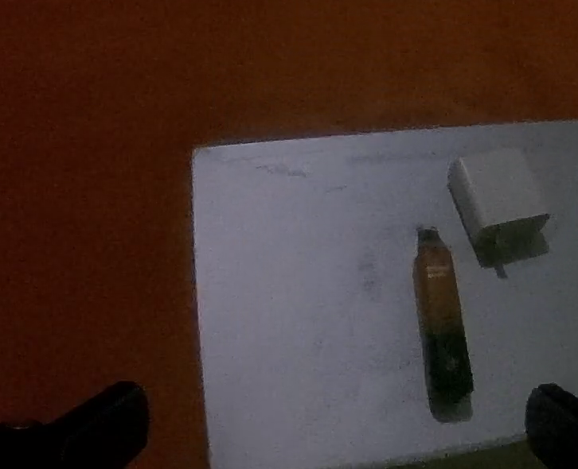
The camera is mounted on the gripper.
Q: Distance of the surface at [394, 144] from the lens?
[A] 17.1 inches
[B] 34.9 inches
A: A
Q: Determine whether the surface at [76, 118] is positioned at a distance of less than 40 inches from the camera.
[A] Yes
[B] No
A: A
Q: the surface at [309, 359] or the surface at [134, 56] nearer to camera
[A] the surface at [309, 359]
[B] the surface at [134, 56]
A: A
Q: how far away is the surface at [426, 358] from the camera in this shot
[A] 13.2 inches
[B] 20.6 inches
A: A
